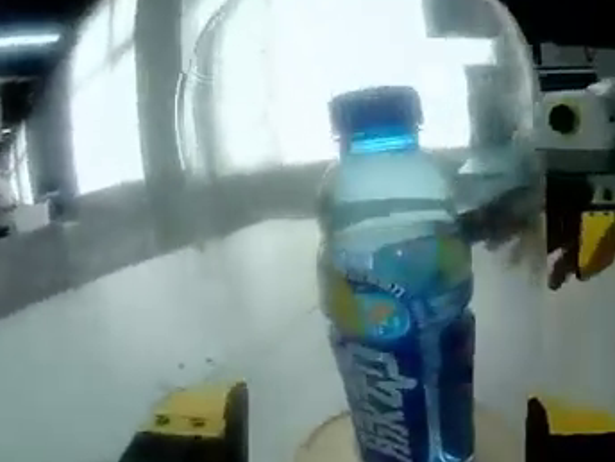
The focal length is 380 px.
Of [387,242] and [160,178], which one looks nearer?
[387,242]

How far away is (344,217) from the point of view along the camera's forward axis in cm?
14.3

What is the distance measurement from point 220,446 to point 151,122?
2.67 metres

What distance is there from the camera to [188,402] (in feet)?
0.33

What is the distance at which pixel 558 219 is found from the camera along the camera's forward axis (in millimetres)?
227

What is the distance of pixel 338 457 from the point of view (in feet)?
0.72

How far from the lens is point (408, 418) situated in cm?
15.2

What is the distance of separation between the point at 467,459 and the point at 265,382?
222 millimetres

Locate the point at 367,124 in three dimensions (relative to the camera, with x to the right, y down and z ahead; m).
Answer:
(0.022, -0.041, 0.141)

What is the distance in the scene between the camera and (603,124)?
0.20 m

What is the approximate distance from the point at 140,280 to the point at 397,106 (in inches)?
31.76

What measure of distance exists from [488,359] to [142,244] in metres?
2.24

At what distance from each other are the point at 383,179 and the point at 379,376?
0.08m

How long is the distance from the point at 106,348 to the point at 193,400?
46.7cm

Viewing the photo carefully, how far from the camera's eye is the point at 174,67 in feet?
7.06

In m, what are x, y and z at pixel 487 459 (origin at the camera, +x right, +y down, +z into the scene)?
(0.103, 0.144, 0.184)

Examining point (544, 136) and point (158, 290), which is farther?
point (158, 290)

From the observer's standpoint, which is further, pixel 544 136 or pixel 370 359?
pixel 544 136

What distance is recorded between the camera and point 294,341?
1.404 ft

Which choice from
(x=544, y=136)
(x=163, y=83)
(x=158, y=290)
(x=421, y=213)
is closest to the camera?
(x=421, y=213)

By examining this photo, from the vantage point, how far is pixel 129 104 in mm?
2557

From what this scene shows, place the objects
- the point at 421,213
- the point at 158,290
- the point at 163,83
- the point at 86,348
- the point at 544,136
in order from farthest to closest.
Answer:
the point at 163,83, the point at 158,290, the point at 86,348, the point at 544,136, the point at 421,213

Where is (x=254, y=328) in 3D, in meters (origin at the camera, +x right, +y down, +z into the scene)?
(-0.072, 0.124, 0.479)
